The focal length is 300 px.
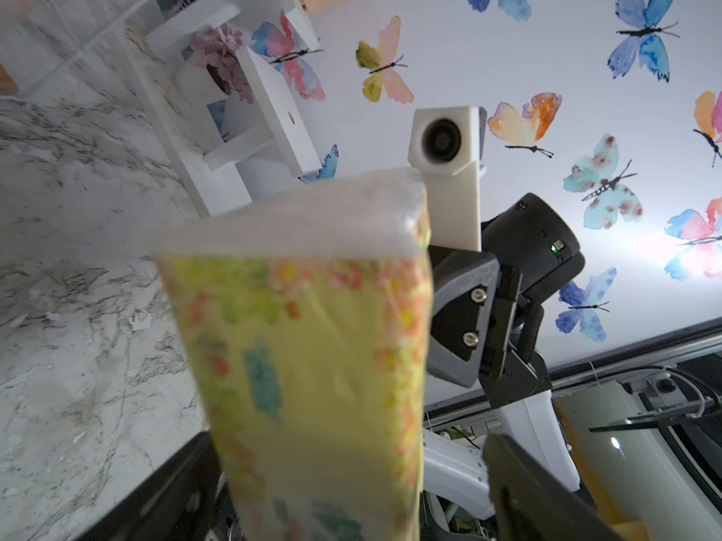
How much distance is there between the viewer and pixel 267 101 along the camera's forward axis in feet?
1.28

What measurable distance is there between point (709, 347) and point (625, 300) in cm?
14.9

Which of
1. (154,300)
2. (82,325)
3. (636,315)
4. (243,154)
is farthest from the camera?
(636,315)

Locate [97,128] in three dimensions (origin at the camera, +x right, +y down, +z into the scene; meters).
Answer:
(-0.282, -0.142, 0.318)

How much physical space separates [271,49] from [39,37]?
0.33m

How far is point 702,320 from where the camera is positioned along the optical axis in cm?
58.6

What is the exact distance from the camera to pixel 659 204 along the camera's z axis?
0.55m

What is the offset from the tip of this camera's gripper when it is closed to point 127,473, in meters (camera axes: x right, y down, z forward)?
(-0.184, 0.099, 0.139)

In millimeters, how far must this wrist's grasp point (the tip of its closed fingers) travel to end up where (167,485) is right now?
50

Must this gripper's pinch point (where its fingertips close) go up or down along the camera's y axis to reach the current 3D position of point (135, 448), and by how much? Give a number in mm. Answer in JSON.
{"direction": "down", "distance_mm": 87}

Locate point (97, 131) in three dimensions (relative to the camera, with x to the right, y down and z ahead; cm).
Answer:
(-28.1, -13.8, 31.7)

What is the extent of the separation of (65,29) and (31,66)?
0.285ft

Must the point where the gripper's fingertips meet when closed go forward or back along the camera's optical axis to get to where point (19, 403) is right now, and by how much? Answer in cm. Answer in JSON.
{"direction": "forward", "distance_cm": 9.4}

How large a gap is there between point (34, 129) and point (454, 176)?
0.35 metres

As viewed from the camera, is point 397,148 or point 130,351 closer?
point 130,351

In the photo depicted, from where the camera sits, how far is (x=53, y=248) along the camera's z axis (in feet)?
0.78

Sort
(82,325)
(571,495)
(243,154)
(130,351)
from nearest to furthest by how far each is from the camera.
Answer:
(571,495) < (82,325) < (130,351) < (243,154)

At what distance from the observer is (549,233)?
0.666 ft

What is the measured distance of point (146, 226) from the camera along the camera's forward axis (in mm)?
337

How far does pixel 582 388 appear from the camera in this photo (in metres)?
0.59

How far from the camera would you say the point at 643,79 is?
0.50 m

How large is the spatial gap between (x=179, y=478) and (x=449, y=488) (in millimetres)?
365

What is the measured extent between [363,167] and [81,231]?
43.4cm

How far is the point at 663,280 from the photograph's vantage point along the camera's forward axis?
0.58m

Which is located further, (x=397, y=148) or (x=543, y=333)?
(x=543, y=333)

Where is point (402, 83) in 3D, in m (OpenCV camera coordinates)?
(0.071, -0.305, 0.537)
